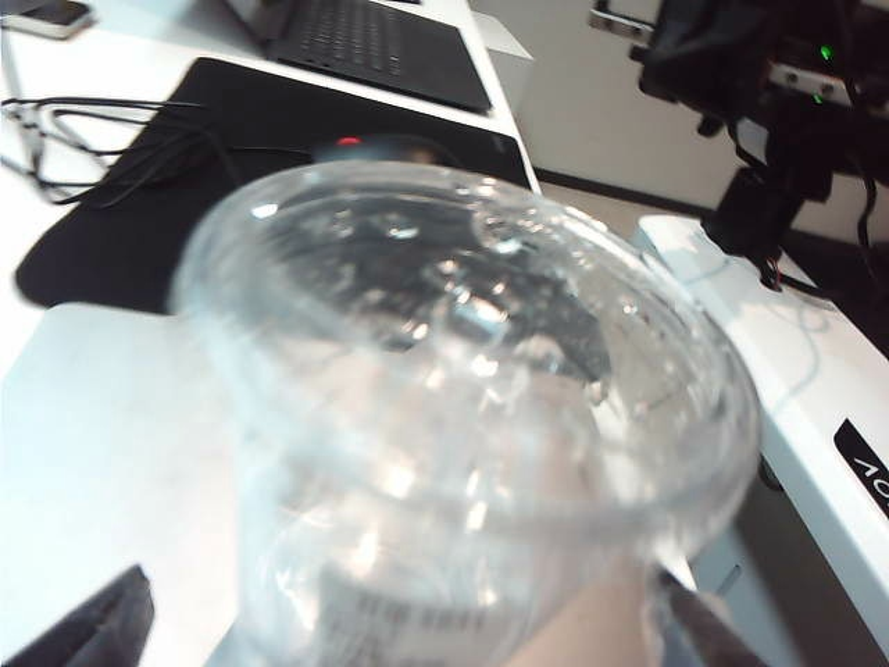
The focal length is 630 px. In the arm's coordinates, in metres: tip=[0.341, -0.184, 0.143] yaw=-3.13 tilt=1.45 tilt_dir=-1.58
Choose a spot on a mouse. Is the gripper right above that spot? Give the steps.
Mouse: at (363, 146)
Spot straight below the gripper: (379, 642)
Error right in the image ≈ -0.046 m
Error up in the image ≈ 0.368 m
Image right, in the arm's axes = (cos(yaw), sin(yaw)) = (cos(-3.13), sin(-3.13)) = (-1.000, -0.012)
Image up, in the arm's axes = (-sin(yaw), cos(yaw)) = (0.012, -1.000)
Move = error right · image right + error up · image up = -0.046 · (-1.000, -0.012) + 0.368 · (0.012, -1.000) = (0.050, -0.367) m
Goal = tip + move = (0.341, -0.184) + (0.050, -0.367) = (0.391, -0.551) m
Length of the move = √(0.050² + (-0.367)²) = 0.370 m
Lined up (within 0.02 m)? 0.370 ≥ 0.02, so no
